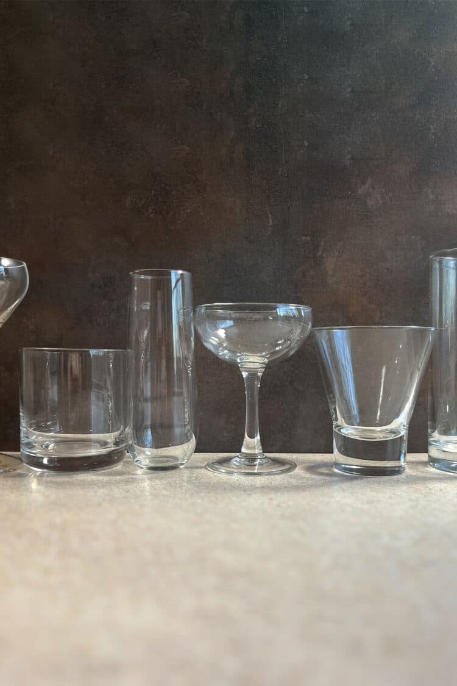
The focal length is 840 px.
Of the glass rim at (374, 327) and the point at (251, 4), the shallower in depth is the glass rim at (374, 327).
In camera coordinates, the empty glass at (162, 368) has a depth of 66cm.
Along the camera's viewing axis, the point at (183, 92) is 74cm out.
